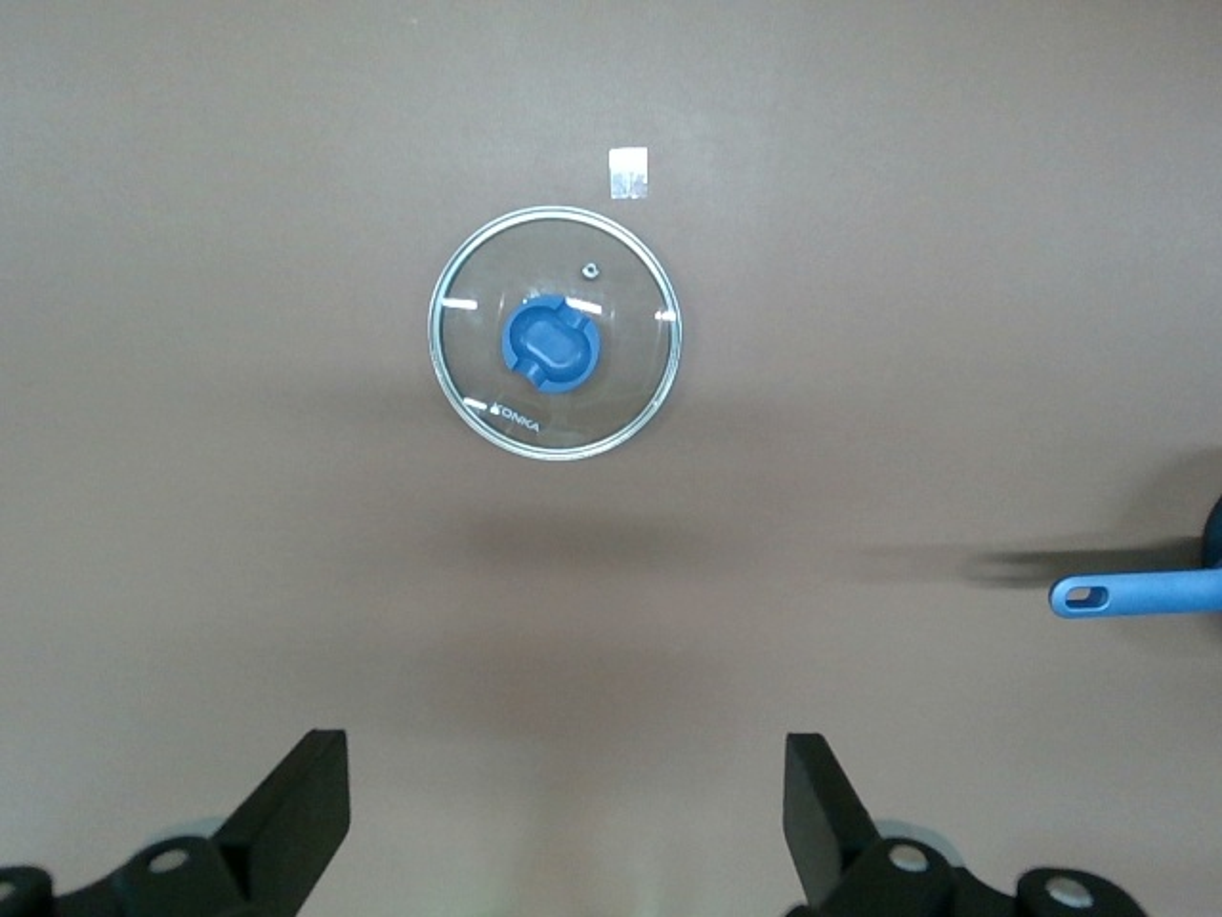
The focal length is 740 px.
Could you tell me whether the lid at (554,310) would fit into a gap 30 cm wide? yes
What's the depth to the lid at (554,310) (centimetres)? 46.2
